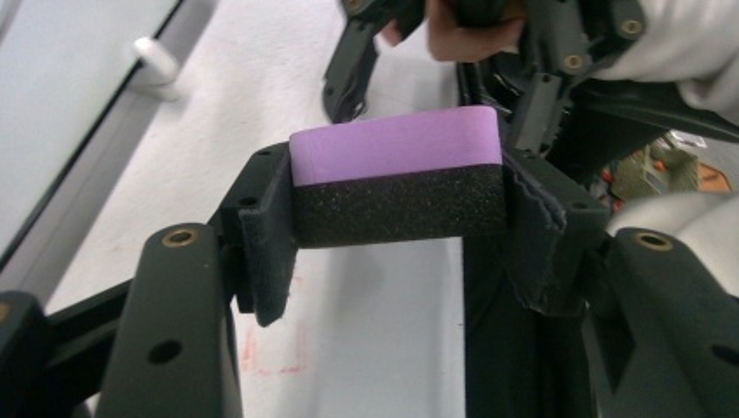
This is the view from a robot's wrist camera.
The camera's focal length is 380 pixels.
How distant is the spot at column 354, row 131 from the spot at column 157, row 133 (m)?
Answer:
0.150 metres.
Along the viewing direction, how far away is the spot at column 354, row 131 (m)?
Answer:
0.103 metres.
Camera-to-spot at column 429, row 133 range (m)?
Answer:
0.101 metres.
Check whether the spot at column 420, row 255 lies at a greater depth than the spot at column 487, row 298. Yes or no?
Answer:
No.
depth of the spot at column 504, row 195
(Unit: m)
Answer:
0.100 metres.
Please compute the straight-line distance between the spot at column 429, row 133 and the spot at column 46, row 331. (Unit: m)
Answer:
0.090 metres.
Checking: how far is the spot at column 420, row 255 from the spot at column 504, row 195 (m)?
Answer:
0.125 metres.
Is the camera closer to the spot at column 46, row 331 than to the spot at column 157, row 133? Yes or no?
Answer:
Yes.
